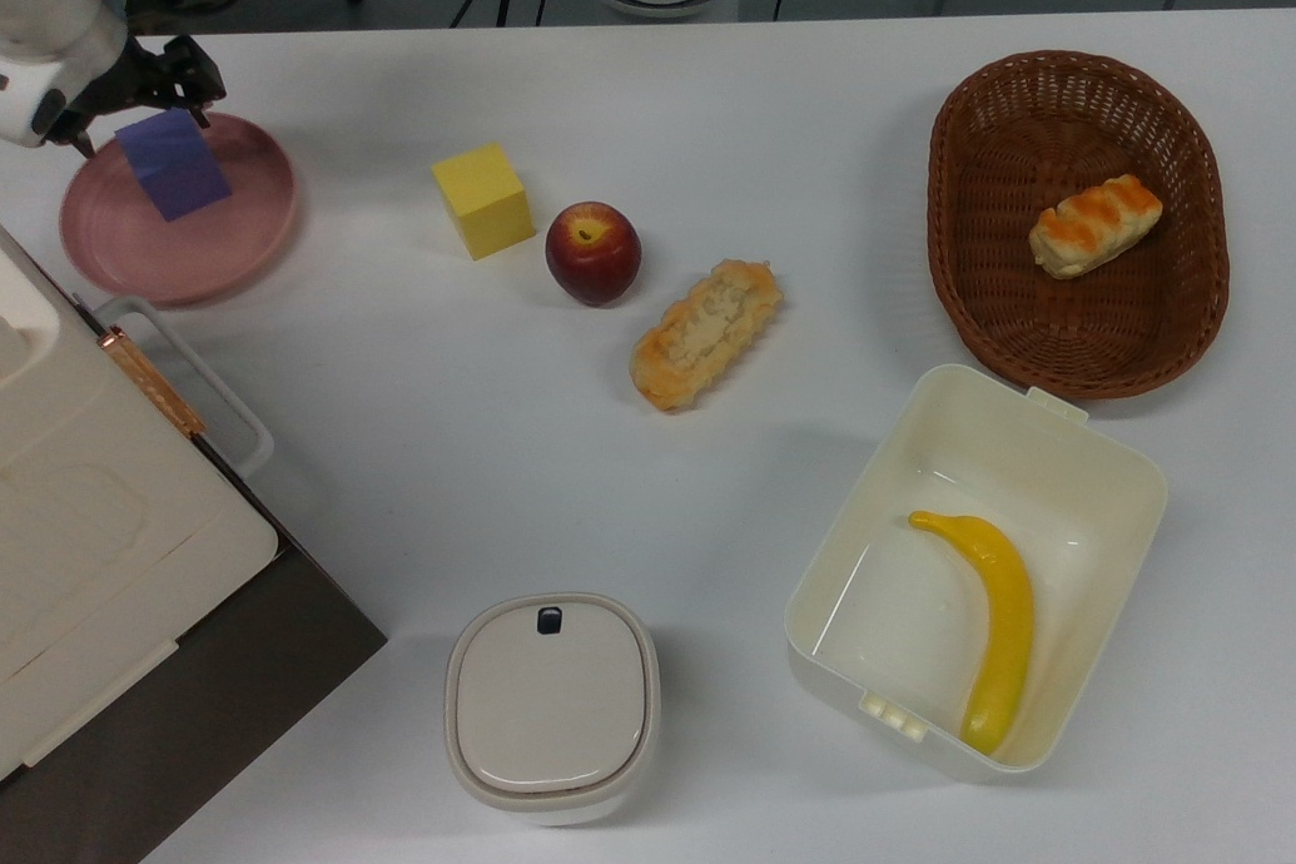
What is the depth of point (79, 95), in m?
0.774
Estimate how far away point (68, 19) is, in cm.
69.2
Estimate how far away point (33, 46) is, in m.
0.693
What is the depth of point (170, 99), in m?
0.859
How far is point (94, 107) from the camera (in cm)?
79.2
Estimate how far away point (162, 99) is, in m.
0.852
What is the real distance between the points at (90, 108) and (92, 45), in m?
0.084
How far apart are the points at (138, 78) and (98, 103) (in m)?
0.033
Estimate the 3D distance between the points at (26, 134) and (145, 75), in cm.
12.7
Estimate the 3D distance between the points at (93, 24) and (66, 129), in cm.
17.1
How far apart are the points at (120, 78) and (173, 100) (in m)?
0.079
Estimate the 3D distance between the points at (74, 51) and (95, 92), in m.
0.066
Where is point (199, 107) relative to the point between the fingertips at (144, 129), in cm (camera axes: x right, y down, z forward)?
5.3, -1.4, -1.6
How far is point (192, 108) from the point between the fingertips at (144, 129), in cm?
5.9
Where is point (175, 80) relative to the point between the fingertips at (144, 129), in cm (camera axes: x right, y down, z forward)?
4.6, -2.8, -3.9
